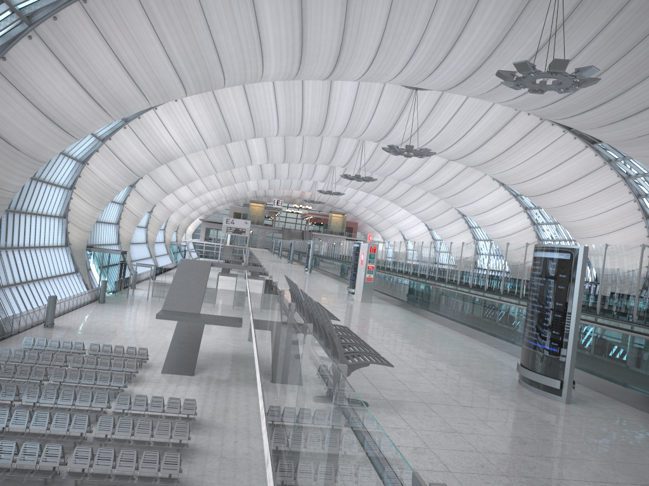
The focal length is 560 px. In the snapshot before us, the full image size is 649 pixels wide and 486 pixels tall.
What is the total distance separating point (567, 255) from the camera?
680 centimetres

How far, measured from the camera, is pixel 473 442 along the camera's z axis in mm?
4747

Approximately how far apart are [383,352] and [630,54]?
25751 millimetres

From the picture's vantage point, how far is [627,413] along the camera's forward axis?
6525 mm

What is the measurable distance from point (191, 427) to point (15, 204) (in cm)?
2227

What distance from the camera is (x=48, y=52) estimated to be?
23703mm

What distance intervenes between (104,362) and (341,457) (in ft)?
77.9

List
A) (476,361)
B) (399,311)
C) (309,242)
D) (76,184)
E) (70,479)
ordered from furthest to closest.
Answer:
(76,184) → (309,242) → (399,311) → (70,479) → (476,361)

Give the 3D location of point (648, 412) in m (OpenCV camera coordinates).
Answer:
(3.85, 2.02, 6.68)

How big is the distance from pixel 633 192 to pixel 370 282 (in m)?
38.3

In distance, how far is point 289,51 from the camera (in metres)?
28.1

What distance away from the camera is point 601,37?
87.5ft

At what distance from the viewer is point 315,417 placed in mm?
2262

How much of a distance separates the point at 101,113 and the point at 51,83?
139 inches

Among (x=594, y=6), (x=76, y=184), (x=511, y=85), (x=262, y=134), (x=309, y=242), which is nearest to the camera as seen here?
(x=511, y=85)

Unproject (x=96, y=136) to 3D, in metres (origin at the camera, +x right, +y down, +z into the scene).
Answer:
(-15.98, -7.49, 39.42)

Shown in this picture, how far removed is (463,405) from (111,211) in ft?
187

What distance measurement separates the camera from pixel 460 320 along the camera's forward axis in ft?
41.9

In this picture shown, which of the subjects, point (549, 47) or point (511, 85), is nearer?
point (511, 85)

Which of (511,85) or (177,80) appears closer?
(511,85)

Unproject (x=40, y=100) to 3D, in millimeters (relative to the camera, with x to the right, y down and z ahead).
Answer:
(-12791, -6417, 25348)

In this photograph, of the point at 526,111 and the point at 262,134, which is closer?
the point at 526,111

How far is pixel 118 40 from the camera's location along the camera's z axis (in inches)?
961
